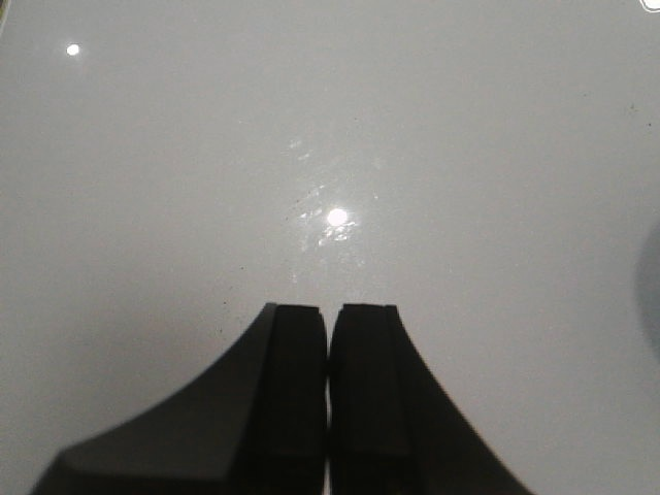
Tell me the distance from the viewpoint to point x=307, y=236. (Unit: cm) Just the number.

39.3

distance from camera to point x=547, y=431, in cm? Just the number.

30.8

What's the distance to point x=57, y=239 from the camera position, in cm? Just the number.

42.7

